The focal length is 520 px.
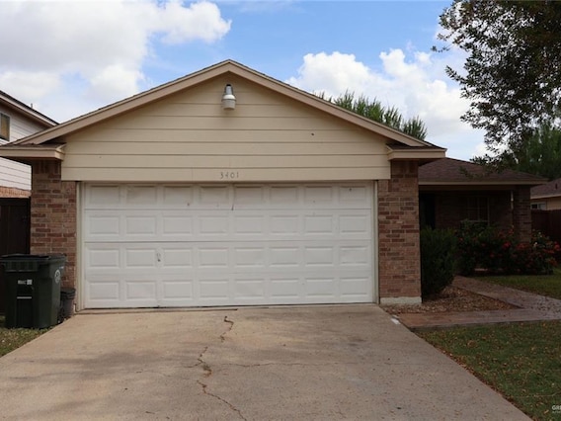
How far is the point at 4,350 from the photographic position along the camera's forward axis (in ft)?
22.8

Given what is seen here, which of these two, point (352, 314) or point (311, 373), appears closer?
point (311, 373)

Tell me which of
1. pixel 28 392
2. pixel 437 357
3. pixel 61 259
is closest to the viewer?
pixel 28 392

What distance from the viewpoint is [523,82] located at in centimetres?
1089

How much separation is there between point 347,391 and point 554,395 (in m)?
1.99

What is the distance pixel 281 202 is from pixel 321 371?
445cm

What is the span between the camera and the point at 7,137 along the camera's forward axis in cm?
1529

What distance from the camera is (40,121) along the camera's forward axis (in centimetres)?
1721

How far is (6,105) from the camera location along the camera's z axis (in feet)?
48.7

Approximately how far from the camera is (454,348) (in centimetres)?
684

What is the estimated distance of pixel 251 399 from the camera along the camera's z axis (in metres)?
4.99

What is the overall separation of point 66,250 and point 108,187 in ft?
4.37

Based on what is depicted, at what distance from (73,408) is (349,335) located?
3.92 m

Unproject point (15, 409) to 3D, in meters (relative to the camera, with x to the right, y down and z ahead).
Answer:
(-2.42, 1.82, 4.84)

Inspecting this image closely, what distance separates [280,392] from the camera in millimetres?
5173

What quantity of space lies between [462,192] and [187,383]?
1271 centimetres

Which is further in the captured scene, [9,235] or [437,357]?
[9,235]

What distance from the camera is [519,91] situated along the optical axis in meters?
11.0

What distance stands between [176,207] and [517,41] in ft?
24.3

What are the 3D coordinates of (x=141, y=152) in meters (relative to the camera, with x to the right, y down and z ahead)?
(-2.50, -1.04, 9.52)

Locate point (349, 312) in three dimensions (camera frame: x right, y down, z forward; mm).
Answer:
(1197, 1780, 9108)

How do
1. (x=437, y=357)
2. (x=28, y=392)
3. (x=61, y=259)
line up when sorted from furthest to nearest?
(x=61, y=259) → (x=437, y=357) → (x=28, y=392)

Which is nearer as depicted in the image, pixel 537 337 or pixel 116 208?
pixel 537 337
